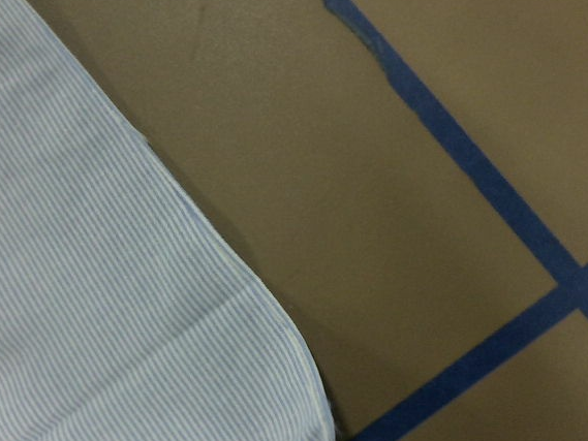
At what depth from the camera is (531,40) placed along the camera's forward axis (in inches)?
7.09

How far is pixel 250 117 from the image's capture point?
191 millimetres

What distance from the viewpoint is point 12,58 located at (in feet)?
0.674

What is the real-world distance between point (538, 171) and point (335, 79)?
8.3 cm

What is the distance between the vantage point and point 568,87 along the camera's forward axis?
0.176 meters

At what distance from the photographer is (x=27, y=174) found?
0.653 feet

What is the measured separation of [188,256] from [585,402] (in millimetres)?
151

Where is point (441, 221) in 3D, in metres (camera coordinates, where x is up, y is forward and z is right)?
(0.000, 0.177, 0.054)

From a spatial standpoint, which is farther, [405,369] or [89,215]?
[89,215]

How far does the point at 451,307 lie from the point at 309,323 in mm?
52

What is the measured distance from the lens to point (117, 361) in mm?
185

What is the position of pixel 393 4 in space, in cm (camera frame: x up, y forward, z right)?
(8.5, 18.8, 3.9)

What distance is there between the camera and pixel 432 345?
0.568 feet

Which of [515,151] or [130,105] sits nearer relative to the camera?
[515,151]

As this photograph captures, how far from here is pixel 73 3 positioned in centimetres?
20.7

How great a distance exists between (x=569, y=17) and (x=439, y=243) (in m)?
0.098

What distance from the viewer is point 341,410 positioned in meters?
0.174

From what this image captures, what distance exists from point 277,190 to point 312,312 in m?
0.049

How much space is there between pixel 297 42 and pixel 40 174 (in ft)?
0.391

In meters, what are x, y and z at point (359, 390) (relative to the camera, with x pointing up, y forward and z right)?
(-0.062, 0.174, 0.024)
